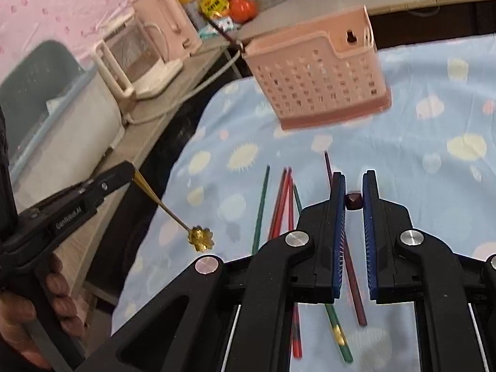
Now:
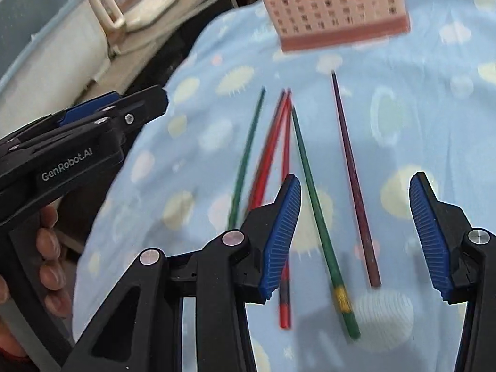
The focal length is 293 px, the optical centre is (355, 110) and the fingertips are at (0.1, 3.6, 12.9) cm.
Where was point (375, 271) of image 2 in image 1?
[362, 314]
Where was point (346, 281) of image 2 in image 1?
[341, 321]
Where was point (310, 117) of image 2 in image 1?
[308, 192]
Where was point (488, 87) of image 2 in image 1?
[454, 162]
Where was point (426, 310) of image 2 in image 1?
[402, 342]
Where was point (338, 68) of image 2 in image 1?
[330, 148]
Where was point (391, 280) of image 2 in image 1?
[374, 320]
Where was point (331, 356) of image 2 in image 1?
out of view
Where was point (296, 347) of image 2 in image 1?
[306, 371]
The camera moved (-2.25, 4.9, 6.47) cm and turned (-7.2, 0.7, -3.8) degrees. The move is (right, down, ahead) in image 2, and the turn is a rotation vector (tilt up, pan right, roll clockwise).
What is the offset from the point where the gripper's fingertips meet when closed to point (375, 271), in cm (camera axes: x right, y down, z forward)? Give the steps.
Match in image 1: (362, 314)
Lens distortion: too large to triangulate
Depth ≈ 18.6 cm
Right of the camera ≈ 1.5 cm
Down from the camera ≈ 11.5 cm
From the fingertips = (right, down, depth) - fingertips = (1.5, 11.5, 18.6) - (0.1, 3.6, 12.9) = (1.4, 7.9, 5.7) cm
Would closing now pinch that exact spot? no
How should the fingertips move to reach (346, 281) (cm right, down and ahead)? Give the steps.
Match in image 1: (341, 321)
Lens distortion: too large to triangulate
Depth ≈ 18.8 cm
Right of the camera ≈ -0.7 cm
Down from the camera ≈ 12.5 cm
From the fingertips = (right, down, depth) - fingertips = (-0.7, 12.5, 18.8) - (0.1, 3.6, 12.9) = (-0.8, 8.9, 5.9) cm
Would closing now pinch that exact spot? no
